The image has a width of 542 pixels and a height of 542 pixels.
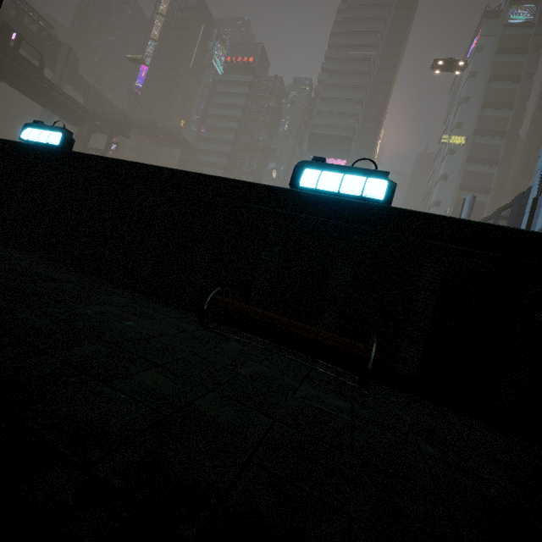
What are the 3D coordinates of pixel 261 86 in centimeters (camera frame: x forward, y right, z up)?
(6719, -241, 4567)

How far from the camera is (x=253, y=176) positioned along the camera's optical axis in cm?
6494

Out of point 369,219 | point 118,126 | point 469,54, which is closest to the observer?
point 369,219

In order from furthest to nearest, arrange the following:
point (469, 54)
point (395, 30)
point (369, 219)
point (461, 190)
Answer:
point (469, 54) → point (395, 30) → point (461, 190) → point (369, 219)

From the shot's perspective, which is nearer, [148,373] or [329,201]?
[148,373]

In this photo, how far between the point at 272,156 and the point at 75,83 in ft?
144

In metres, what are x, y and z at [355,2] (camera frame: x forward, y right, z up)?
(57.66, 17.93, 57.03)

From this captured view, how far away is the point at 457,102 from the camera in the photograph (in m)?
64.8

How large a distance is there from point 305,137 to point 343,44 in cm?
1921

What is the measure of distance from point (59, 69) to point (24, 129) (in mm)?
68035

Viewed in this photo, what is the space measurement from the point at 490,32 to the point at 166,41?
8207cm

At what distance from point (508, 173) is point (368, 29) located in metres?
41.4

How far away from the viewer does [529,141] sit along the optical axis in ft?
230

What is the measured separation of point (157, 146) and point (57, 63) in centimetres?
2326

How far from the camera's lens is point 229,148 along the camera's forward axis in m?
64.2

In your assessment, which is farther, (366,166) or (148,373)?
(366,166)

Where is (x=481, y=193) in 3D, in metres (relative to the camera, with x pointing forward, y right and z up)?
(54.12, 42.03, 15.48)

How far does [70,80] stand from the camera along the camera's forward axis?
5675cm

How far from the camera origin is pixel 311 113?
210ft

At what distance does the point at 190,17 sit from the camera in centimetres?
7588

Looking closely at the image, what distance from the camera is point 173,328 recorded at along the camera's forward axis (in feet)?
9.00

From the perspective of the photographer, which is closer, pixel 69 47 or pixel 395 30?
pixel 69 47

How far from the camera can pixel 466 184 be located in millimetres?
55312
